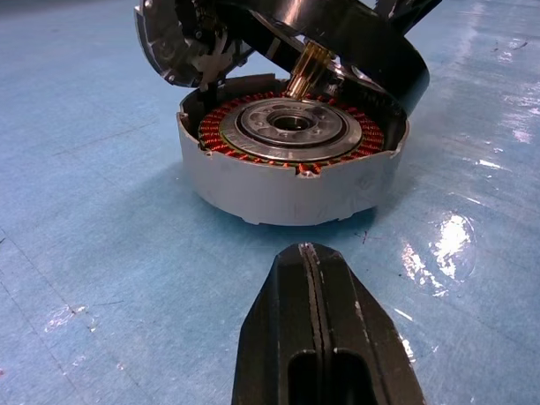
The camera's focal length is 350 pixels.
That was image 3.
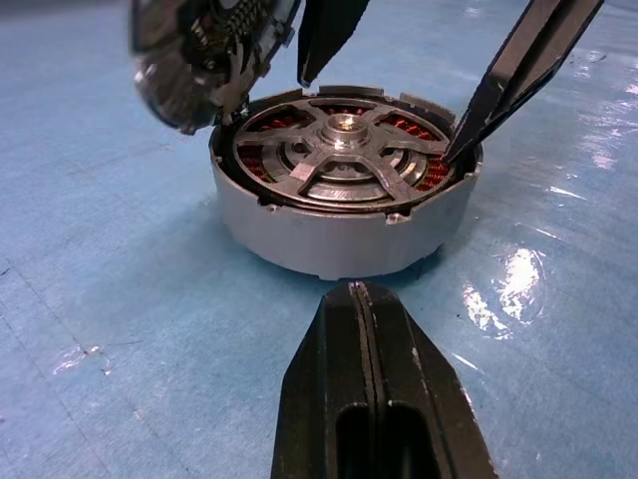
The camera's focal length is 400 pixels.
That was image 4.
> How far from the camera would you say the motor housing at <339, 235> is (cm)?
About 10.6cm.
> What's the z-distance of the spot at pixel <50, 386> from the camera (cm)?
About 10.2cm.
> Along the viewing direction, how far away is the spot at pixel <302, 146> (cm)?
About 13.6cm.
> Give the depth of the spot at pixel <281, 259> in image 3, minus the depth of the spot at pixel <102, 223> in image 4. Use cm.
-6.8cm.
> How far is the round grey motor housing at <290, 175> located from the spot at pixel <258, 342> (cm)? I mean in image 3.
About 5.6cm.
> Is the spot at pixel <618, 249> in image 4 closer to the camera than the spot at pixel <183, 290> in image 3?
No.
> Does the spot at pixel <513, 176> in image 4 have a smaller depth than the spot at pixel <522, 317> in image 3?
No.
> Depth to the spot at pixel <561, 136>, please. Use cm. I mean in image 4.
About 21.5cm.
